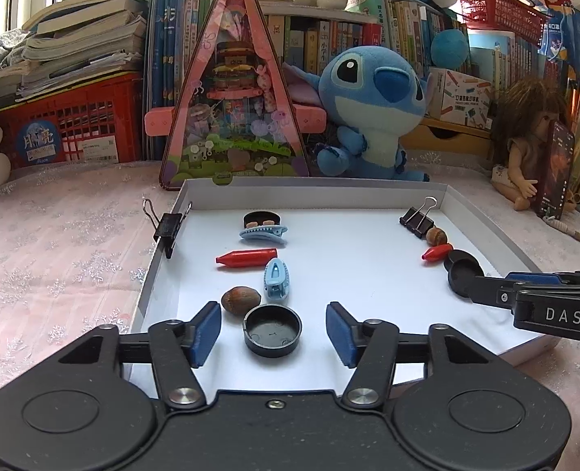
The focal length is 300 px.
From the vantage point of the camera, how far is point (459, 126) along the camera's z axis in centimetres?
45.8

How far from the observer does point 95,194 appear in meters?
0.307

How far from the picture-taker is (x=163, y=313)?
162 millimetres

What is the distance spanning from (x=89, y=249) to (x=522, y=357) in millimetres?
335

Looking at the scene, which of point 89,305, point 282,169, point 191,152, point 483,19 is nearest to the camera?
point 89,305

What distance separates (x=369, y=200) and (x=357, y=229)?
0.052 metres

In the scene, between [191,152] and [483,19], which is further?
[483,19]

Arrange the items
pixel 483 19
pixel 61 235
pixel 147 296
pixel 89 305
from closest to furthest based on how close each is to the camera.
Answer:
pixel 147 296, pixel 89 305, pixel 61 235, pixel 483 19

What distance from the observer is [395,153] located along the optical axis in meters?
0.364

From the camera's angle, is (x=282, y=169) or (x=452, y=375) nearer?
(x=452, y=375)

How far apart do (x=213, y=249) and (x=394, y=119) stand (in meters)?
0.259

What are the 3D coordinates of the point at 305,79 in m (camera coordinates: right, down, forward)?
(0.022, -0.205, 0.364)

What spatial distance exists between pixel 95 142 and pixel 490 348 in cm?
52.0

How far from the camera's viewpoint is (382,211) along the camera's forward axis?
0.319m

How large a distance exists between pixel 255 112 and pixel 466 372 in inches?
12.84

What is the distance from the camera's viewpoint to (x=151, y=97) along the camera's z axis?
1.221 ft

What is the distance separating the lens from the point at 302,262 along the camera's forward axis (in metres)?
0.235

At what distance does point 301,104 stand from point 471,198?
277 millimetres

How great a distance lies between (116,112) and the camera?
13.89 inches

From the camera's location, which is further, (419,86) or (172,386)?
(419,86)

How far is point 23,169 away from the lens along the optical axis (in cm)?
34.8

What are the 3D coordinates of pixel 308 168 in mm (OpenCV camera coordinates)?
(22, -81, 361)

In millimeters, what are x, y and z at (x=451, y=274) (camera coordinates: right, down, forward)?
(130, 31, 218)
